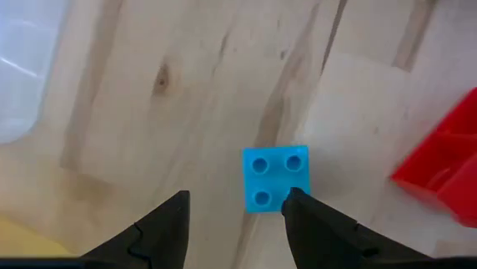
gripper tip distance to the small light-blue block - 0.03 m
